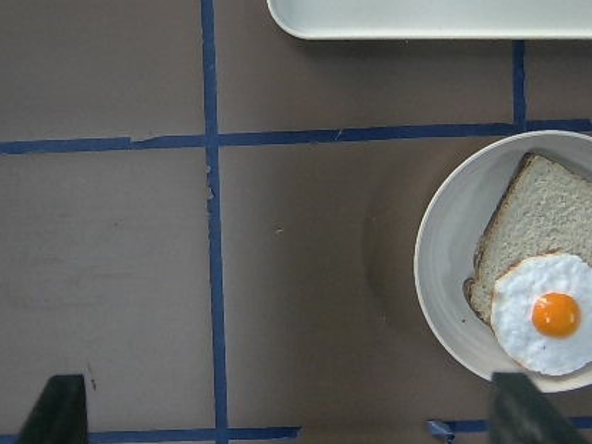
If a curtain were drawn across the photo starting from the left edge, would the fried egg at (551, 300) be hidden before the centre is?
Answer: no
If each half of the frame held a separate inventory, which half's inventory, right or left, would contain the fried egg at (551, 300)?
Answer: right
